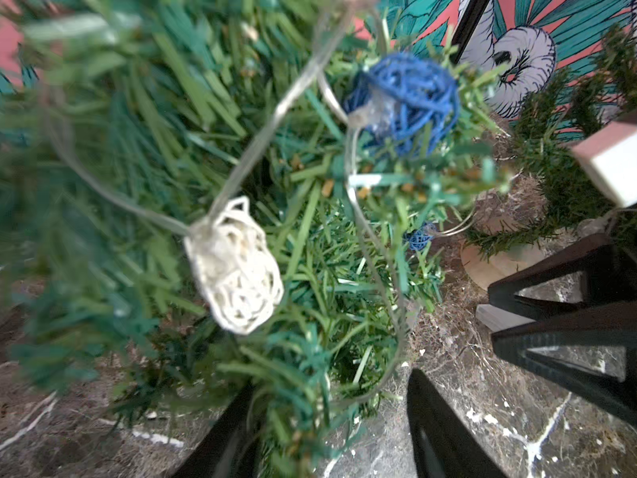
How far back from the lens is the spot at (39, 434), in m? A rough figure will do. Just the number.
0.27
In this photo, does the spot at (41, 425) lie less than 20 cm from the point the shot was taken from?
No
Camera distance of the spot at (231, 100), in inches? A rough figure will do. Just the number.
3
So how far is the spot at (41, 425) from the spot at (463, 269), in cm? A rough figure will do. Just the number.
51
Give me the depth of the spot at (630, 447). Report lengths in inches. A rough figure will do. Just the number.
12
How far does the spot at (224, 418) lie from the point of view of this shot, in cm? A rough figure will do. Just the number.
8
